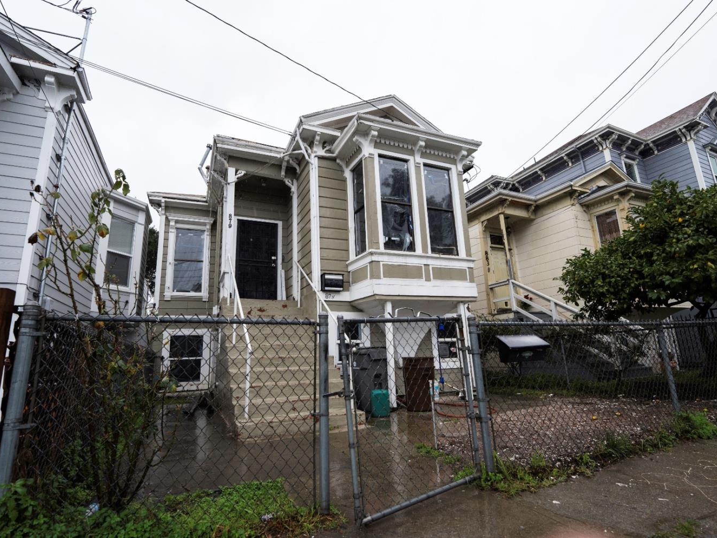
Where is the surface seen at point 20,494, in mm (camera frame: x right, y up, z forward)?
(-1666, -1106, 1849)

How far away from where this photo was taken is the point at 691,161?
13470mm

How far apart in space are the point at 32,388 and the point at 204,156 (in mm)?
8500

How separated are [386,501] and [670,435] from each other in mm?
3472

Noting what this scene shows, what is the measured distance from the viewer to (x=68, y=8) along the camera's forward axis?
6.21 m

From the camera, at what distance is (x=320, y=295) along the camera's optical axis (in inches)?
279

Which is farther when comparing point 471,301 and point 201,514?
point 471,301

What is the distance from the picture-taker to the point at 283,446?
4559 mm

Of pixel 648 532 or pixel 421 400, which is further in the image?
pixel 421 400

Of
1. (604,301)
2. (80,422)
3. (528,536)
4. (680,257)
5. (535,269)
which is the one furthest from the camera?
(535,269)

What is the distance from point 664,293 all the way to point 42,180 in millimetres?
9821

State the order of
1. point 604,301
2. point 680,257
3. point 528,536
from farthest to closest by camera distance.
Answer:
point 604,301 > point 680,257 > point 528,536

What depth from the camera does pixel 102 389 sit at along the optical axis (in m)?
2.38

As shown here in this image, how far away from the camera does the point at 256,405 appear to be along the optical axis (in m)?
5.08

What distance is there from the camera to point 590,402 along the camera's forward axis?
20.3 ft

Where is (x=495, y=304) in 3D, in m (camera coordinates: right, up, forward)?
(4.43, -1.15, 12.06)

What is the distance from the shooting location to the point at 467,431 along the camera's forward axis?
487 cm

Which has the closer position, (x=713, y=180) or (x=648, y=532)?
(x=648, y=532)

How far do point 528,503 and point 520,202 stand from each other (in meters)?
11.3

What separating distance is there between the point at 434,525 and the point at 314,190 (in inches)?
249

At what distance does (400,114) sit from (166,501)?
27.3ft

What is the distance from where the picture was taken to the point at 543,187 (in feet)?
49.9

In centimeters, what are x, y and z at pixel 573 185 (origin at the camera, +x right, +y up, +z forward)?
(679, 265, 1176)
